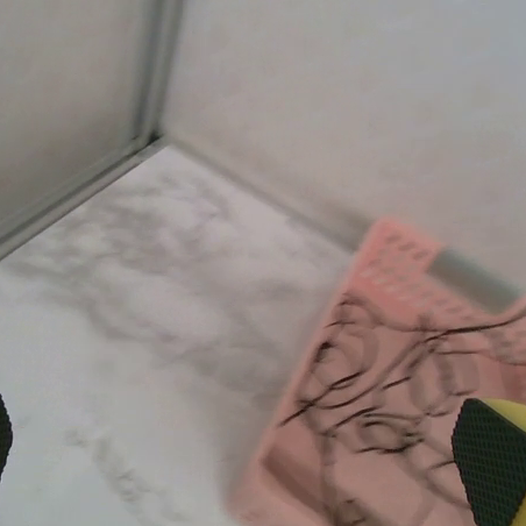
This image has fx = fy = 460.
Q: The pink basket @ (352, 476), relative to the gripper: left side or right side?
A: Right
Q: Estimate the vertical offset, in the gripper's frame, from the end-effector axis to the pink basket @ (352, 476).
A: Down by 22 cm
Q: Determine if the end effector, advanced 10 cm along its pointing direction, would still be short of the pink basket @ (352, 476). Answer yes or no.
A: Yes
